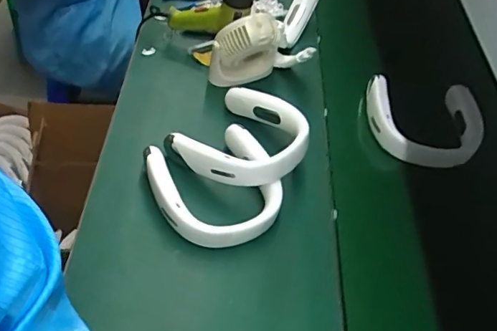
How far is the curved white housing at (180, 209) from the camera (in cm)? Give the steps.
Edge pixels: (161, 213), (281, 183)
True size ≈ 20.0 cm
Size in pixels = √((281 - 161)² + (213 - 183)²) = 124 px
Focal length ≈ 500 px
Depth = focal length · true size / size in pixels = 500 · 20.0 / 124 = 80.6 cm
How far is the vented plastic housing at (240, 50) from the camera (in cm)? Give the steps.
Edge pixels: (244, 16), (244, 84)
True size ≈ 13.1 cm
Size in pixels = 84 - 16 = 68 px
Depth = focal length · true size / size in pixels = 500 · 13.1 / 68 = 96.3 cm
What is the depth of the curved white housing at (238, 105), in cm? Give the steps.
Edge pixels: (166, 139), (308, 139)
True size ≈ 24.2 cm
Size in pixels = 308 - 166 = 142 px
Depth = focal length · true size / size in pixels = 500 · 24.2 / 142 = 85.2 cm
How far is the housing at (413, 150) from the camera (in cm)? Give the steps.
Edge pixels: (367, 121), (483, 121)
True size ≈ 22.1 cm
Size in pixels = 483 - 367 = 116 px
Depth = focal length · true size / size in pixels = 500 · 22.1 / 116 = 95.3 cm
